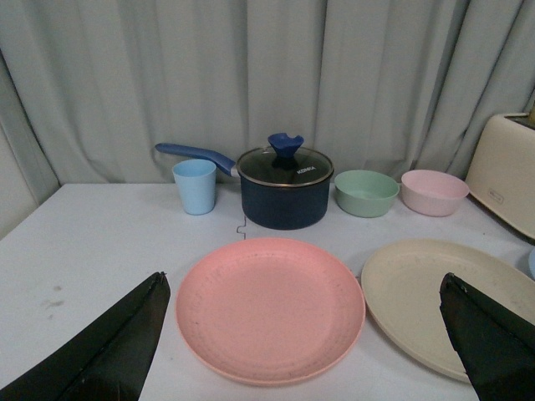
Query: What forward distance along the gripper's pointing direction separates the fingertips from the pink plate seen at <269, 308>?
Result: The pink plate seen at <269, 308> is 0.22m ahead.
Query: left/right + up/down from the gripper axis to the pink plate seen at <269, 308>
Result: You'd move 0.01m to the left and 0.25m down.
